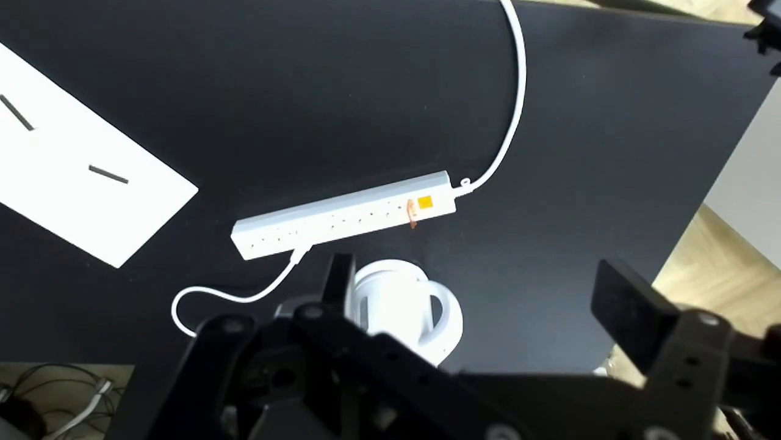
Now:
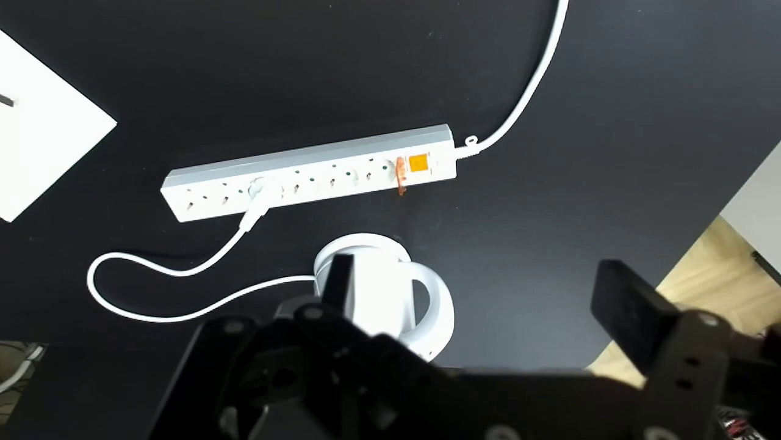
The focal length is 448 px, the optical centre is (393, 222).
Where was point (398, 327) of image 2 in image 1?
[417, 335]
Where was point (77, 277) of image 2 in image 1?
[163, 308]
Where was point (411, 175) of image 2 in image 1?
[420, 212]
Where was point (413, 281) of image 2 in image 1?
[431, 296]
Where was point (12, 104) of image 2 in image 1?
[127, 182]
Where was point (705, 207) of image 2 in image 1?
[675, 220]
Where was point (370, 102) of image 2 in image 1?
[385, 159]
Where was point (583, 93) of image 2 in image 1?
[551, 138]
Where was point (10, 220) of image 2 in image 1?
[117, 266]
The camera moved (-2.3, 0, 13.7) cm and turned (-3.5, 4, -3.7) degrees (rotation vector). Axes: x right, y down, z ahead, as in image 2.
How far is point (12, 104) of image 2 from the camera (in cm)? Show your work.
In image 1: (127, 182)
Lens distortion: small
Corrected for the turn = (127, 182) rotated by (3.5, -4, 3.7) degrees = (84, 133)
Disparity in x = 84 - 12 = 72 px
Pixels from centre = 84 - 393 = -309 px
Depth = (focal length * move right - pixels from centre * move ahead) / disparity = (448 * (-2.3) - (-309) * 13.7) / 72 = (-1030.4 - (-4233.3)) / 72 = 3202.9 / 72 = 44.5 cm
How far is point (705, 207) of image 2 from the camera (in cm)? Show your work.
In image 1: (675, 220)
Lens distortion: small
Corrected for the turn = (675, 220) rotated by (3.5, -4, 3.7) degrees = (634, 210)
Disparity in x = 634 - 705 = -71 px
Pixels from centre = 634 - 393 = 241 px
Depth = (focal length * move right - pixels from centre * move ahead) / disparity = (448 * (-2.3) - 241 * 13.7) / (-71) = (-1030.4 - 3301.7) / (-71) = -4332.1 / (-71) = 61.0 cm
